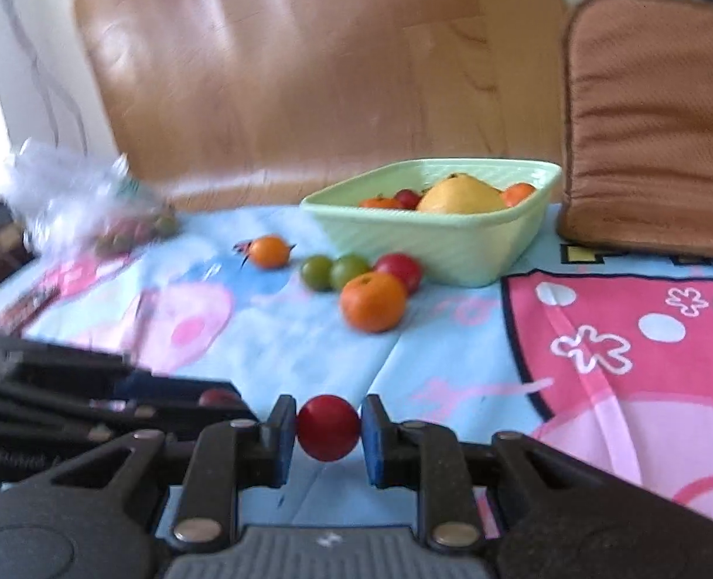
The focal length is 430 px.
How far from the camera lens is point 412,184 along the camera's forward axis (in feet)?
1.42

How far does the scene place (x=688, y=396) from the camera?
15.4 cm

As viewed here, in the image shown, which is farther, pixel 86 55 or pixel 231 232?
pixel 86 55

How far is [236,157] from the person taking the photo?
0.63 metres

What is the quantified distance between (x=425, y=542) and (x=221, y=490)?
1.39 inches

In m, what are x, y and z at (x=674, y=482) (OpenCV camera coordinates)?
(0.123, 0.071, 0.122)

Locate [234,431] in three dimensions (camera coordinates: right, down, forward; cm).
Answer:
(-2.7, 3.2, 9.1)

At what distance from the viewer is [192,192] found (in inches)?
27.11

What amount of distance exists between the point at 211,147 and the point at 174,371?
1.593 feet

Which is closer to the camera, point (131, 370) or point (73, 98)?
point (131, 370)

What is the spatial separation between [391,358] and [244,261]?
0.22 m

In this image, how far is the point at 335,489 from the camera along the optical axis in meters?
0.16

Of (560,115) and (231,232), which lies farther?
(231,232)

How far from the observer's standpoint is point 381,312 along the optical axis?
0.801 feet

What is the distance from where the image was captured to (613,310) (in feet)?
0.74

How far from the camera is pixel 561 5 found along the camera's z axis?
340mm

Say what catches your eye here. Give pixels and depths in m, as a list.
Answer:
- bright red cherry tomato (328, 427): 0.133 m

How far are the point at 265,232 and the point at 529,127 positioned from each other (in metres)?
0.32
